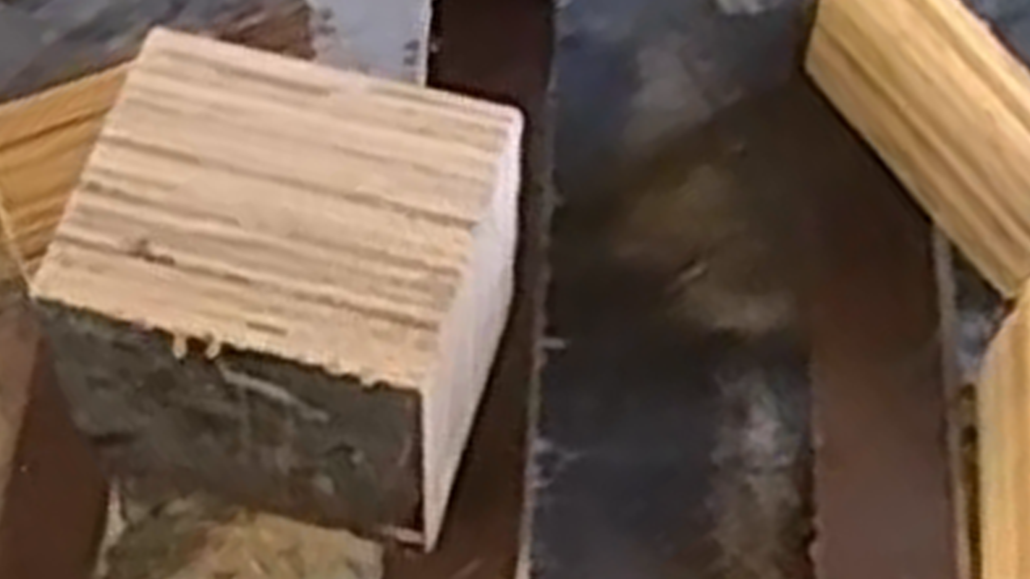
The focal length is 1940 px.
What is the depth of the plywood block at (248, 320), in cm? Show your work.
Edges: (52, 232), (500, 343)
Actual span ≈ 11.1 cm
Span in the image = √((500 − 52)² + (343 − 232)²) = 462 px
Depth = focal length × actual span ÷ span in the image = 1940 × 11.1 ÷ 462 = 46.6 cm
